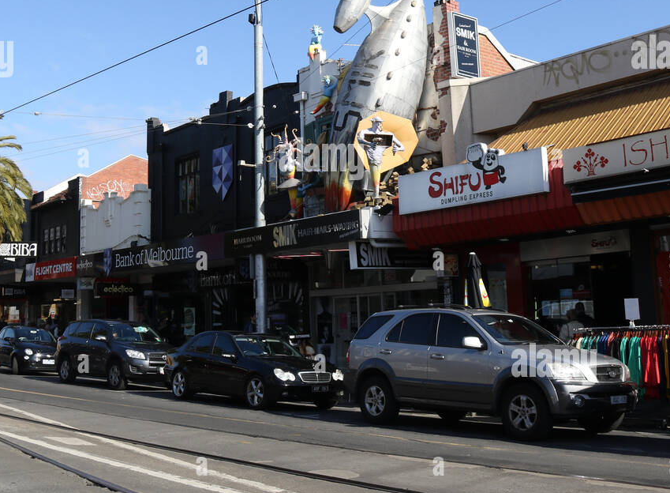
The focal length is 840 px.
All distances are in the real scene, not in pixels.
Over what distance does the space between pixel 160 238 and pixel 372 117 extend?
1365 cm

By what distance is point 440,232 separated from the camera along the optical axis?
63.7 feet

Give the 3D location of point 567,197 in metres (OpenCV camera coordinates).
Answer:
(4.59, -0.98, 16.66)

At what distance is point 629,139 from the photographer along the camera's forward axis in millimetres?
15509

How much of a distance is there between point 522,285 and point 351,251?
13.4ft

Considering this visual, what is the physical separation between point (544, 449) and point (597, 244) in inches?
342

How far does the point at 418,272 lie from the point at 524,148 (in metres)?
5.19

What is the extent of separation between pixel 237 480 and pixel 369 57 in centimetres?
1559

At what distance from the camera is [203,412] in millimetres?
15580

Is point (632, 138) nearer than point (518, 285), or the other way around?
point (632, 138)

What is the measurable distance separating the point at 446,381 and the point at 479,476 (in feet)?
12.4

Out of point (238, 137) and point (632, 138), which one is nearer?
point (632, 138)

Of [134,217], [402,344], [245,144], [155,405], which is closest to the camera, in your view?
[402,344]

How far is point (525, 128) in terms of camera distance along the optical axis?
1955 cm

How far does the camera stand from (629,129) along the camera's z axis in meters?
16.7

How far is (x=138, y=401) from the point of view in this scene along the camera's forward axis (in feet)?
58.0

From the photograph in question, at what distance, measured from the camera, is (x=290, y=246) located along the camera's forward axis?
846 inches

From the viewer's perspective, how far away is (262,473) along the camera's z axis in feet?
29.2

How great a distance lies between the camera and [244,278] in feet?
86.6

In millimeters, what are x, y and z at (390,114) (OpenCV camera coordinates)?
(1434, -3433, 21656)

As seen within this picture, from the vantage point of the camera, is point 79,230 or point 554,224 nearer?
point 554,224

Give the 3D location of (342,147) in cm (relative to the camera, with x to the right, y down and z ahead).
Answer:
(19, -266, 2242)

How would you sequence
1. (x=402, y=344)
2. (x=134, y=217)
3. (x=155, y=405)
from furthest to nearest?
1. (x=134, y=217)
2. (x=155, y=405)
3. (x=402, y=344)
